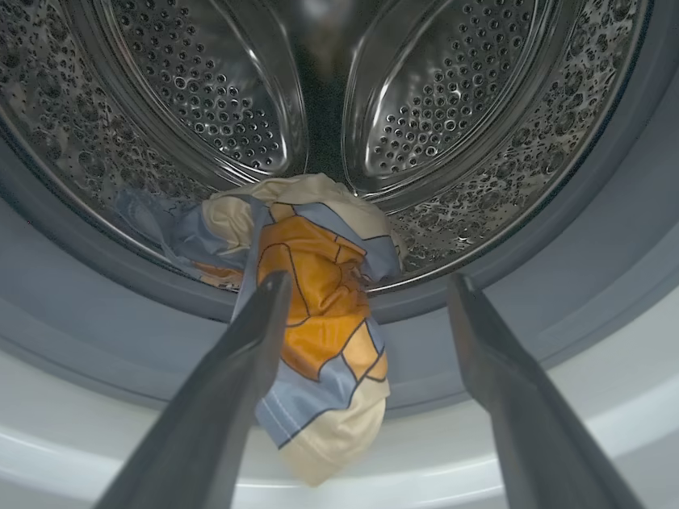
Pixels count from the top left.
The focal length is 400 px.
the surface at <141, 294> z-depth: 24.4 centimeters.
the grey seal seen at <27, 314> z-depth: 19.6 centimeters.
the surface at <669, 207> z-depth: 12.8 centimeters.
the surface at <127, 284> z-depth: 24.2 centimeters.
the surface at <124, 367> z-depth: 21.4 centimeters.
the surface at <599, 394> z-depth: 19.7 centimeters.
